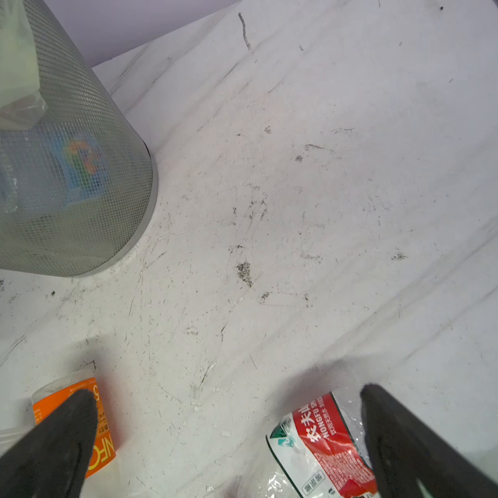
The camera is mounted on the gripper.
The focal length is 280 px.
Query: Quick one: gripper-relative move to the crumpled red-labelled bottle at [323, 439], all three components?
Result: 7.6 centimeters to the right, 13.3 centimeters down and 6.3 centimeters forward
